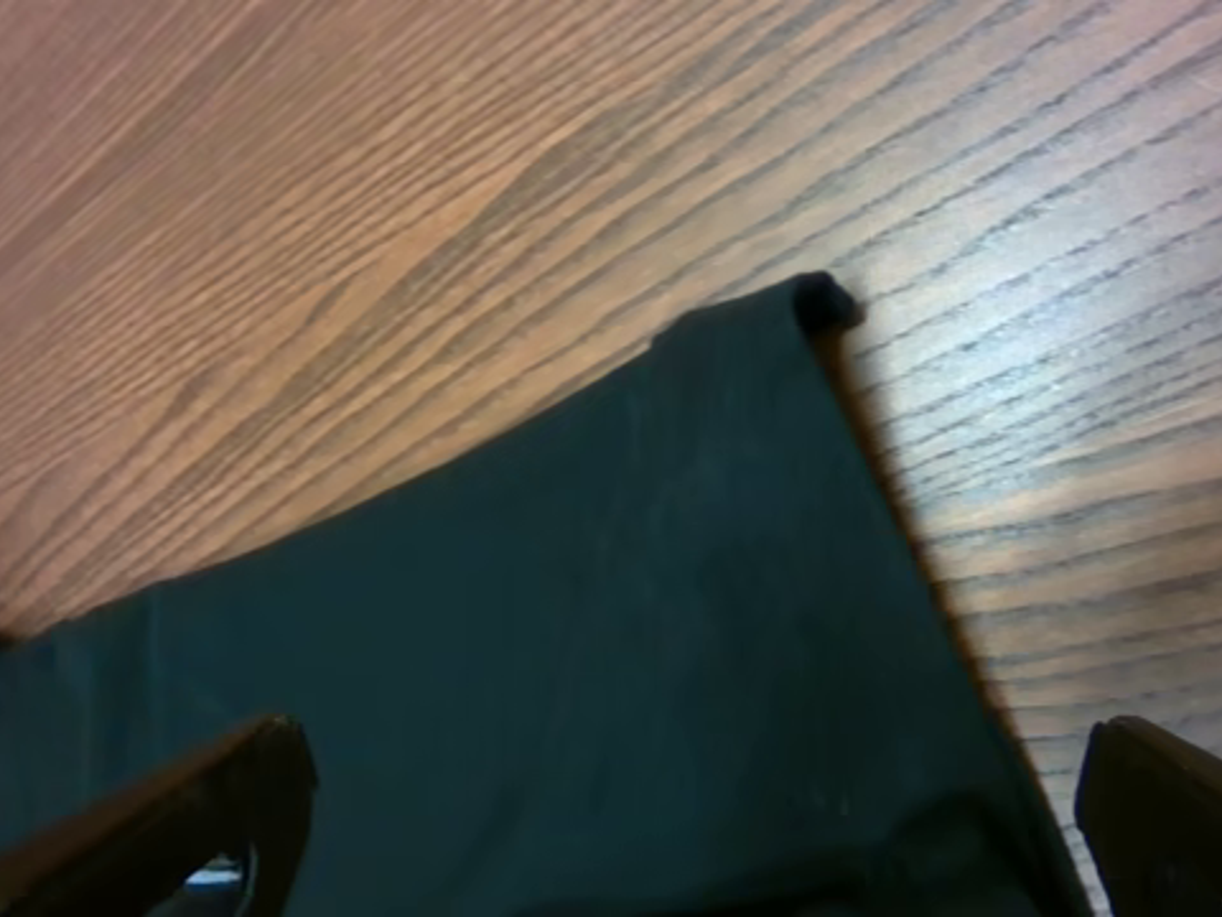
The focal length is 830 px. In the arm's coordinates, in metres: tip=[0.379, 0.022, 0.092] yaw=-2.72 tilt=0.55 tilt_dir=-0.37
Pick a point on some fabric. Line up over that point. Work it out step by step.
Fabric: at (604, 650)
Going straight down, the gripper lands at: (870, 593)
Offset right in the image ≈ -0.070 m
Offset up in the image ≈ -0.021 m
Image right, in the arm's axes = (cos(yaw), sin(yaw)) = (cos(-2.72), sin(-2.72)) = (-0.912, -0.409)
Image up, in the arm's axes = (-sin(yaw), cos(yaw)) = (0.409, -0.912)
Move = offset right × image right + offset up × image up = -0.070 × (-0.912, -0.409) + (-0.021) × (0.409, -0.912) = (0.055, 0.048) m
Goal = tip + move = (0.379, 0.022) + (0.055, 0.048) = (0.434, 0.070) m
Length of the move = √(0.055² + 0.048²) = 0.073 m
Lined up to begin with (within 0.02 m)? 0.073 ≥ 0.02, so no
